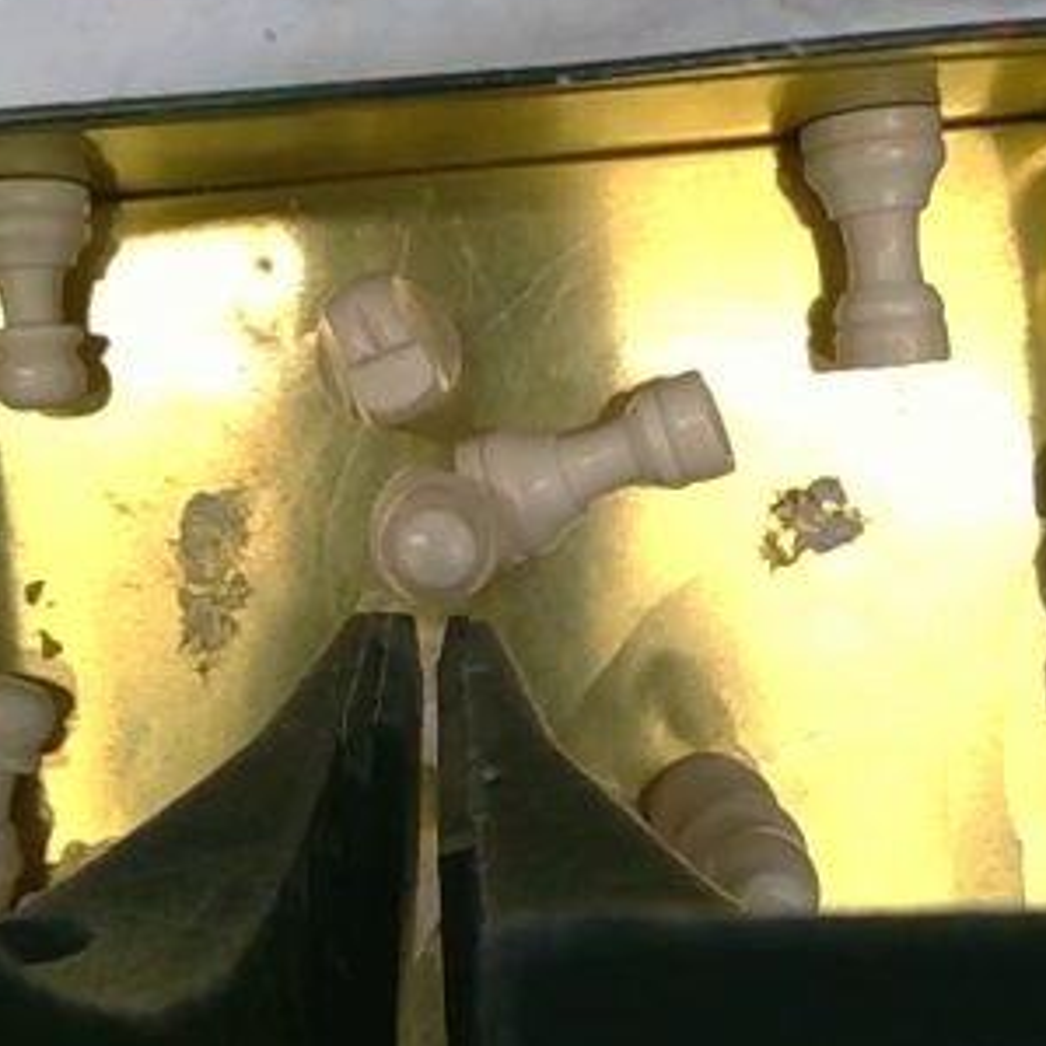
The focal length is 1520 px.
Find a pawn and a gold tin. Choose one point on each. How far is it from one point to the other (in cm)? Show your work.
Pawn: at (662, 446), depth ≈ 18.4 cm
Gold tin: at (117, 550), depth ≈ 19.7 cm
Difference across the image ≈ 7.0 cm
Depth difference = 19.7 − 18.4 = 1.3 cm
Distance = √(difference across the image² + depth difference²) = √(7.0² + 1.3²) = 7.1 cm
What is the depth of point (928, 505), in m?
0.198
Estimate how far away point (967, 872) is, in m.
0.199
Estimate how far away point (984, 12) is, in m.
0.201
